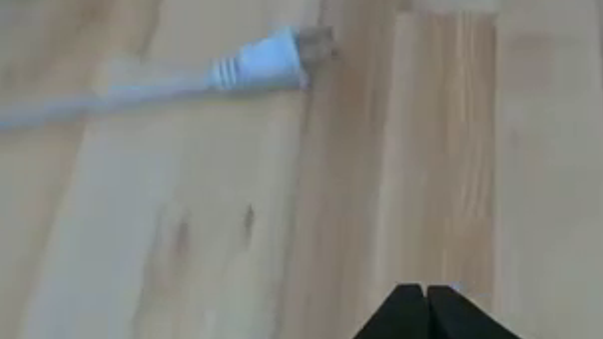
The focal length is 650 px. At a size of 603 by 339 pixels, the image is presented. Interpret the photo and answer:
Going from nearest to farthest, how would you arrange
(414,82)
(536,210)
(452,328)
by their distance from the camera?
(452,328)
(536,210)
(414,82)

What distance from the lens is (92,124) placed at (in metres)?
0.291

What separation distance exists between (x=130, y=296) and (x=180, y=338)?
1.06 inches

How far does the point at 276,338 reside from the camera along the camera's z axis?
23.2 cm

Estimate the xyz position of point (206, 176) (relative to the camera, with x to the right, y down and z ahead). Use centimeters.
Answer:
(-3.8, 0.3, 26.9)

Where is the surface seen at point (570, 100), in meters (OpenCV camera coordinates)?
(0.109, -0.028, 0.254)

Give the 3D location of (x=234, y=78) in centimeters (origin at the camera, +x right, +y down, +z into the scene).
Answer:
(-2.7, -3.8, 27.6)

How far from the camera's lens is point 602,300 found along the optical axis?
21.5 centimetres

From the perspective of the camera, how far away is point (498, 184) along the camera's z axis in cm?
24.3

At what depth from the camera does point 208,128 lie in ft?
0.915

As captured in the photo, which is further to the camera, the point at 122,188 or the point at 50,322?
the point at 122,188

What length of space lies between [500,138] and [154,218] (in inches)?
5.55

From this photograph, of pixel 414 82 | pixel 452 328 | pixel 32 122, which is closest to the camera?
pixel 452 328

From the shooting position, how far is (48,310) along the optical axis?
0.831 ft

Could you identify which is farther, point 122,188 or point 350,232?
point 122,188

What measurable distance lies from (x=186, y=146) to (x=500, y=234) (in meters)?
0.133

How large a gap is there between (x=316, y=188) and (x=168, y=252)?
6.2cm

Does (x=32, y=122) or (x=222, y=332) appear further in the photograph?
(x=32, y=122)

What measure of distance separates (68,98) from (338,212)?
0.136 m

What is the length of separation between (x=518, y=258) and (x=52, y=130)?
203 millimetres

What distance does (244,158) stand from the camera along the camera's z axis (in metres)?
0.269

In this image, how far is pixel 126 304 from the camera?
249 mm

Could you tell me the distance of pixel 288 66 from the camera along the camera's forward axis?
270 millimetres
